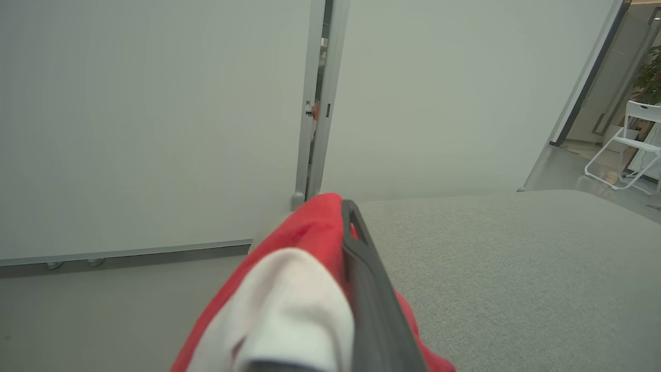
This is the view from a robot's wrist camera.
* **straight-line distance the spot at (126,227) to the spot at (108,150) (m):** 0.213
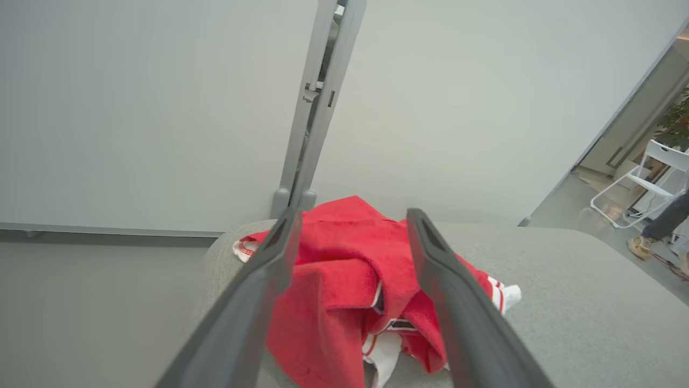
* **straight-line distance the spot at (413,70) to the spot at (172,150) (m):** 0.544
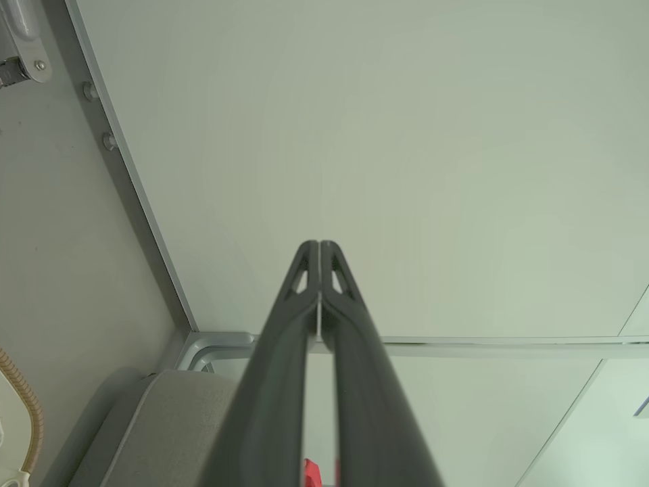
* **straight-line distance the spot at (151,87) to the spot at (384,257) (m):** 0.574
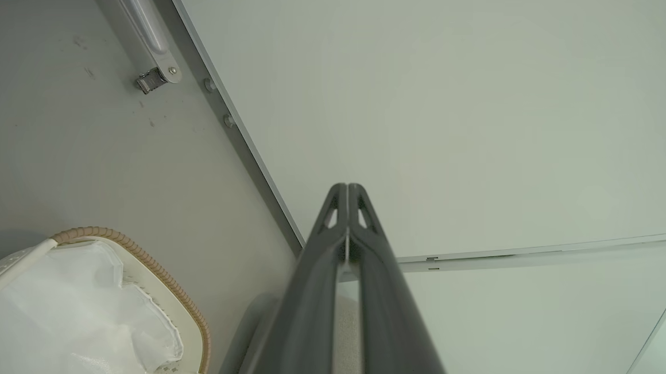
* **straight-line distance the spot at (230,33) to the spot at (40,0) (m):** 0.305
